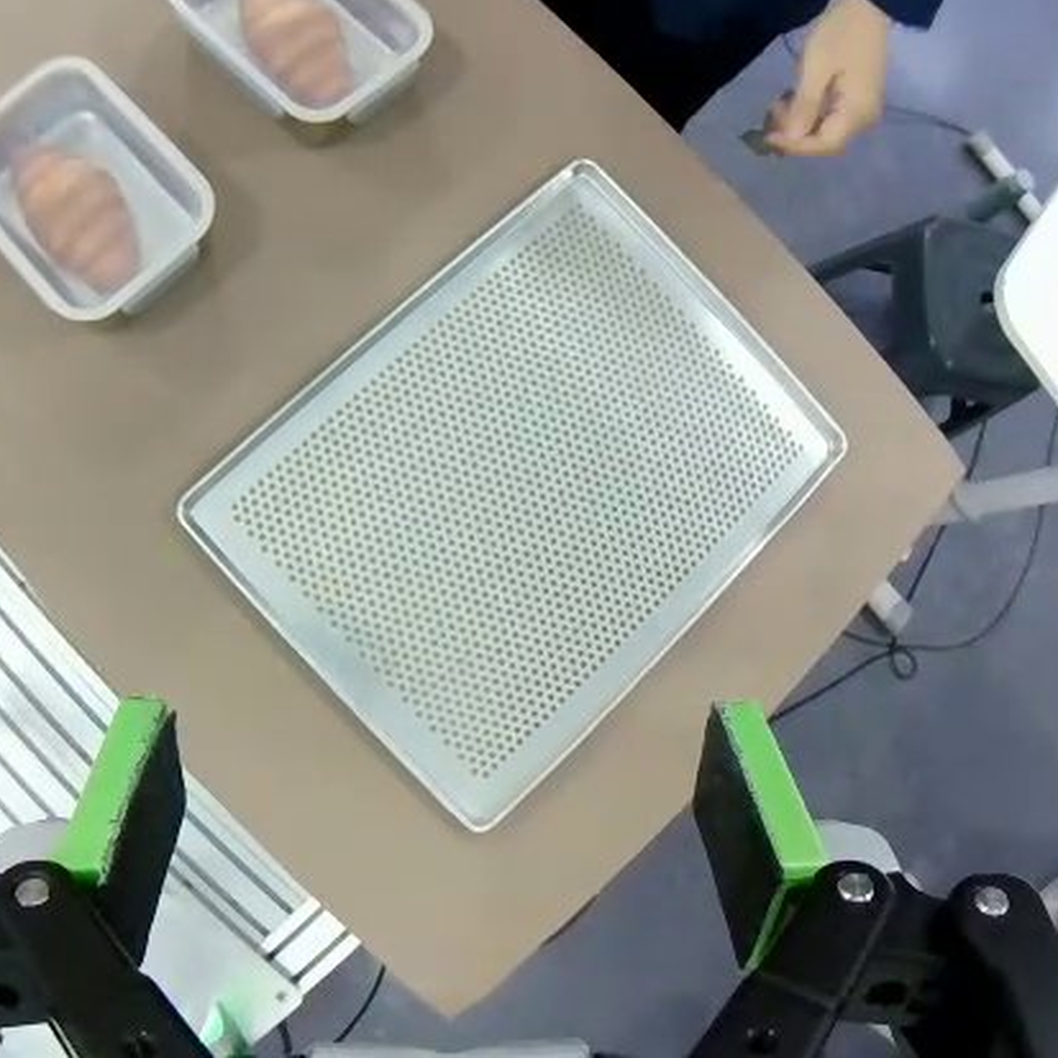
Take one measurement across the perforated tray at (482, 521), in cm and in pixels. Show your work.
True span ≈ 30.7 cm
Edges: (376, 329), (668, 645)
Apparent span = sqrt((668 - 376)^2 + (645 - 329)^2) = 430 px
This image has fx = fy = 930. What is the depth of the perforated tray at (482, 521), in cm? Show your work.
Distance = focal length * true span / apparent span = 930 * 30.7 / 430 = 66.4 cm
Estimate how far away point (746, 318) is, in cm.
69.1
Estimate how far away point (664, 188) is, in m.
0.700
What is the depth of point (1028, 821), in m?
1.572
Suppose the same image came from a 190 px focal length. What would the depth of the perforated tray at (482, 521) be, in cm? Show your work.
Distance = focal length * true span / apparent span = 190 * 30.7 / 430 = 13.6 cm
